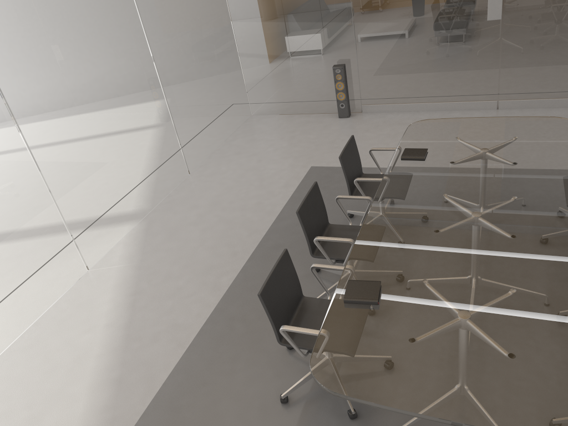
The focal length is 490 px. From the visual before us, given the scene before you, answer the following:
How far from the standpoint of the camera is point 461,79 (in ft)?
19.9

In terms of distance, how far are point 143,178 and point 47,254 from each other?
1.39 m

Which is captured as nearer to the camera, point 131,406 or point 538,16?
point 131,406

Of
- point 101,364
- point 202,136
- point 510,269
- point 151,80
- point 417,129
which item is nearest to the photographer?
point 510,269

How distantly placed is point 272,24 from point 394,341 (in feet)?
17.4

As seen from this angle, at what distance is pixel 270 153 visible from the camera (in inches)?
243

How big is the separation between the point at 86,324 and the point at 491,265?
3094mm

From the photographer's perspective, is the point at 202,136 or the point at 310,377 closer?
the point at 310,377

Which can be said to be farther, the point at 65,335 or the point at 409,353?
the point at 65,335

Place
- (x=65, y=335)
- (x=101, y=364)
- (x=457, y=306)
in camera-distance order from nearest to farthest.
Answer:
(x=457, y=306) → (x=101, y=364) → (x=65, y=335)

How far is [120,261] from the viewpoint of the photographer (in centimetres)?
469

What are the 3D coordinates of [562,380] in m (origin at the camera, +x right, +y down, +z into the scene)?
(1.14, 0.69, 2.02)

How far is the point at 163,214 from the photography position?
5328mm

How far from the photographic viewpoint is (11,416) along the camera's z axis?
3316mm

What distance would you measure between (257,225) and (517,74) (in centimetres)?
361

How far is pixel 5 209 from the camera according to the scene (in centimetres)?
383

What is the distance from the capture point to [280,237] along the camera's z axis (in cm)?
455

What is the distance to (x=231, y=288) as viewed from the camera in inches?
159

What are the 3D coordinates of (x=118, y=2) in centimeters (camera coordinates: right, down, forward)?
(-162, -206, 481)

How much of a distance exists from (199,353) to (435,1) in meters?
4.71

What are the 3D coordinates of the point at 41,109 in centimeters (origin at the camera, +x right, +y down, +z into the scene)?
(-201, -86, 408)

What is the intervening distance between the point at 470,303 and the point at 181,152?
4.21 meters

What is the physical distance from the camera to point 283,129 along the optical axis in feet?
22.2
